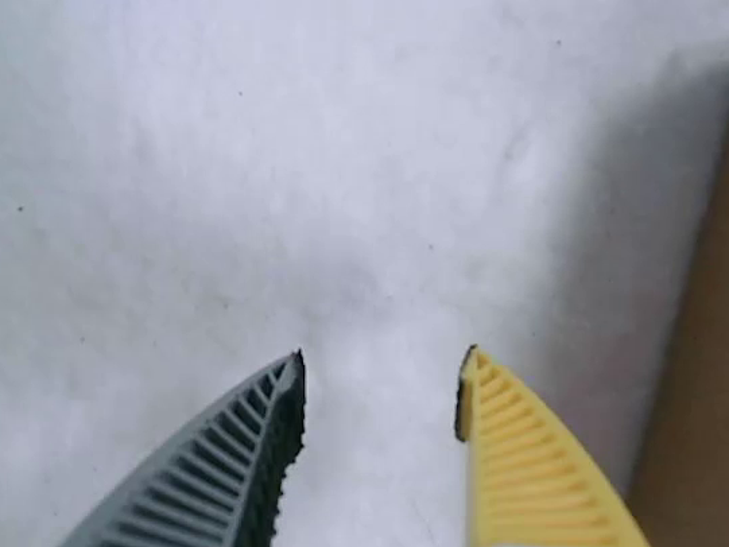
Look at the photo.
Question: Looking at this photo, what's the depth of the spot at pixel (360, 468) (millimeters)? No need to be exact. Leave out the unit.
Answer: 152

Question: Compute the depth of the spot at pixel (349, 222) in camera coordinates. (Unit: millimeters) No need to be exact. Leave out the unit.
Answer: 154

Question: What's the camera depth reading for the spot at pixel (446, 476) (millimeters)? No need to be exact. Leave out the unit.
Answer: 153

